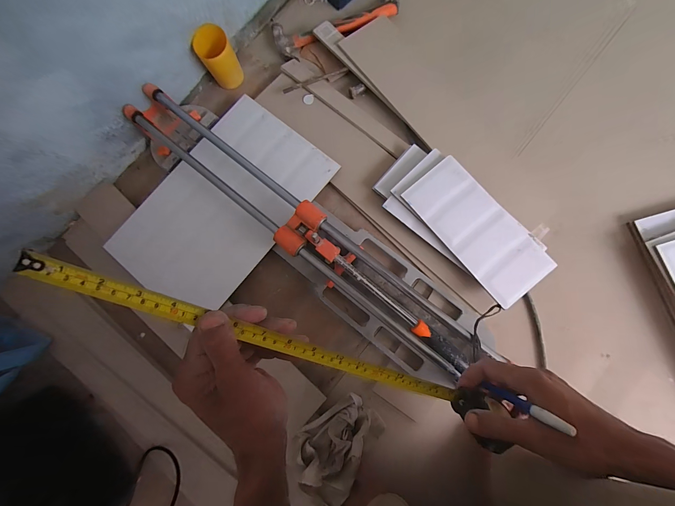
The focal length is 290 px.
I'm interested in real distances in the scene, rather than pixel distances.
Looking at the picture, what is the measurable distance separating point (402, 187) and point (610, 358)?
0.451 metres

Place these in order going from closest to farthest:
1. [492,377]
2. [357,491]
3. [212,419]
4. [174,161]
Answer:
[212,419] < [492,377] < [357,491] < [174,161]

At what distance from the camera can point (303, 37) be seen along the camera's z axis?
60.6cm

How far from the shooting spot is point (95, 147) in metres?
0.527

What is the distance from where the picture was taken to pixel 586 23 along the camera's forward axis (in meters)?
0.594

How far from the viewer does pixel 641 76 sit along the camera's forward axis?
22.13 inches

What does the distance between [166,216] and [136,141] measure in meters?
0.198

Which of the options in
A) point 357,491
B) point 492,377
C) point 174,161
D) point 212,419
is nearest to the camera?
point 212,419

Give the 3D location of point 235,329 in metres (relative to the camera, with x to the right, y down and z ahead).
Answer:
(-0.086, 0.064, 0.244)

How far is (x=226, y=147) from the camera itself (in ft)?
1.628

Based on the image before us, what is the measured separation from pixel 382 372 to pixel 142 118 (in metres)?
0.580

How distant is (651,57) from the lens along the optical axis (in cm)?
56.4

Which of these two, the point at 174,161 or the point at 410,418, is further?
the point at 174,161

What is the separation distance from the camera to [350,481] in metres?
0.456

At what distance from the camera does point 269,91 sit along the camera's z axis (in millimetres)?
578

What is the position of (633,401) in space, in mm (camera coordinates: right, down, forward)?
(472, 236, 462)

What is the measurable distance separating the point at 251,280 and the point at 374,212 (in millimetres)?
255

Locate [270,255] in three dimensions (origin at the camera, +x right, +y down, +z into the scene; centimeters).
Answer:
(-12.0, 0.3, 52.0)

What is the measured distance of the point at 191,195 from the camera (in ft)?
1.699

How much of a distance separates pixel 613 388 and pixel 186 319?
2.111 feet

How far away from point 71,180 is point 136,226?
0.472ft

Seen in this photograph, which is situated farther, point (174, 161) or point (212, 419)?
point (174, 161)
